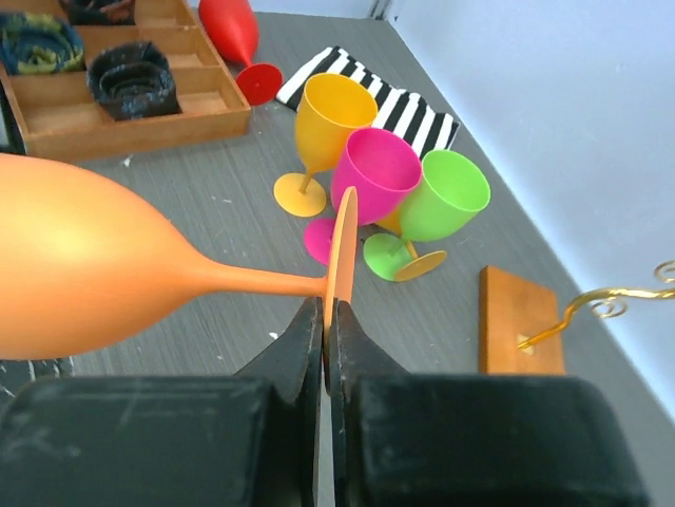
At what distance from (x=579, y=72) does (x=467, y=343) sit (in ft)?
1.481

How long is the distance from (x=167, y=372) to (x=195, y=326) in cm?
5.3

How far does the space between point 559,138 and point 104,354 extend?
71.4cm

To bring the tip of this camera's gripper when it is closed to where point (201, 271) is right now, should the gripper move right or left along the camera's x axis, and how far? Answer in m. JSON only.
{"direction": "left", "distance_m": 0.046}

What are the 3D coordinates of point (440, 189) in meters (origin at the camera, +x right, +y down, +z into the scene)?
(0.128, -0.081, 0.490)

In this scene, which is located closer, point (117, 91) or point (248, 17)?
point (117, 91)

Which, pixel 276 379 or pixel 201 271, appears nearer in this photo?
pixel 276 379

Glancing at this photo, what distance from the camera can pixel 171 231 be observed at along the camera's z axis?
155 millimetres

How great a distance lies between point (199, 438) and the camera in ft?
0.103

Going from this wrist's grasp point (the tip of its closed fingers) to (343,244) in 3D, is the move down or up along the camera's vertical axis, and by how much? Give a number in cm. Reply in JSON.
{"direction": "up", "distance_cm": 2.3}

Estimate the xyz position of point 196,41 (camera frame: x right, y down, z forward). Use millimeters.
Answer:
(-201, -322, 611)

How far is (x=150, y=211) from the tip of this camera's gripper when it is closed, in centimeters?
7.5

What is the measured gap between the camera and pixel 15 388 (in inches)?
13.93

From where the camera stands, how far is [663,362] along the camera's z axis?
0.618 metres

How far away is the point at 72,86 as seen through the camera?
0.488 m

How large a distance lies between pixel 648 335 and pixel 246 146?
66.7 cm

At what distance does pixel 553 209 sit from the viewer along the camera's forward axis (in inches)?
27.91

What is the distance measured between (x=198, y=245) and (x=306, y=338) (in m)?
0.408

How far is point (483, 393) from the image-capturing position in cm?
3.4

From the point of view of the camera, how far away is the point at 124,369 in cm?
38.7

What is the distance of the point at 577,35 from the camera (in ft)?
2.025

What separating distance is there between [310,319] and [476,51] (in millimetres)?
810

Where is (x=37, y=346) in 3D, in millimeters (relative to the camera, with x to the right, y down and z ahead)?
(-101, 30, 140)

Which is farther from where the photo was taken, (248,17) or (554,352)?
(248,17)

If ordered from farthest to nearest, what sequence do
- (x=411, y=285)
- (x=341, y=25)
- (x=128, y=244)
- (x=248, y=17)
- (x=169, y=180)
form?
(x=341, y=25) → (x=248, y=17) → (x=411, y=285) → (x=169, y=180) → (x=128, y=244)

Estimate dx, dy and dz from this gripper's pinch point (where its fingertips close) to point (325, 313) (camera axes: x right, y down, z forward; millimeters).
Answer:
(0, -1, -24)

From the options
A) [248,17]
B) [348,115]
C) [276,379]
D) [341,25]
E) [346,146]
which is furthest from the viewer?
[341,25]
